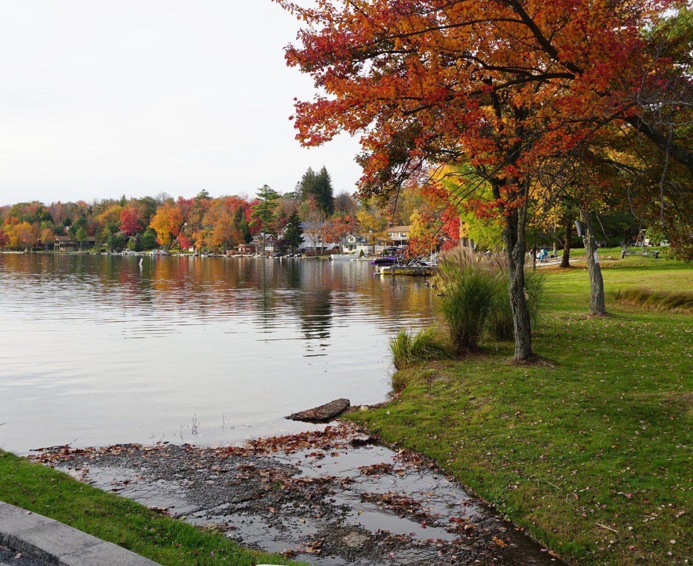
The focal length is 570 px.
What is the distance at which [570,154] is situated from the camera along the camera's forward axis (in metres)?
8.63

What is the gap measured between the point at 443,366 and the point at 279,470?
6549 millimetres

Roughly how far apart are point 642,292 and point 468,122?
1701cm

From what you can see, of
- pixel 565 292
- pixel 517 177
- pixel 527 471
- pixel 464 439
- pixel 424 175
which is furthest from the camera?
pixel 565 292

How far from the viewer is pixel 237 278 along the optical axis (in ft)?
197

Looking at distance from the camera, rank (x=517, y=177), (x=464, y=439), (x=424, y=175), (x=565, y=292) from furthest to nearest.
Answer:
(x=565, y=292)
(x=424, y=175)
(x=517, y=177)
(x=464, y=439)

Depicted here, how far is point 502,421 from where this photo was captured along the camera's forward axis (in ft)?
31.9

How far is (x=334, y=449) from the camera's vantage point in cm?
961

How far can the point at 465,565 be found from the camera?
19.4 ft

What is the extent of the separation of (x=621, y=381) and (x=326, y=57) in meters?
8.41

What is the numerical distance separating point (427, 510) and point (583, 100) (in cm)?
621

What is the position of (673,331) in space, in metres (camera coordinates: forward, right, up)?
(16.33, 9.42, -1.40)

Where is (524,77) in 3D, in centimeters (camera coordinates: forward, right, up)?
(1108, 347, 403)

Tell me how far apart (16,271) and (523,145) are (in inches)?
2776

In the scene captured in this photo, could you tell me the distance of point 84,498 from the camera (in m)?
6.52

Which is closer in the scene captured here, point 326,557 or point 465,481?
point 326,557

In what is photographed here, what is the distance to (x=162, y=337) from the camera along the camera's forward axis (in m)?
22.4

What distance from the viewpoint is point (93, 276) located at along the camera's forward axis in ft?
196

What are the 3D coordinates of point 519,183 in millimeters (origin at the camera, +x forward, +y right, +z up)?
(12586, 3845, 2221)

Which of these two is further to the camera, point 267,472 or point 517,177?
point 517,177

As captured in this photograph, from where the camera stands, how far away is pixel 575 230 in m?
51.7

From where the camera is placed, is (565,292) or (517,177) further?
(565,292)

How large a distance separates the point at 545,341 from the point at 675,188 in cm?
683
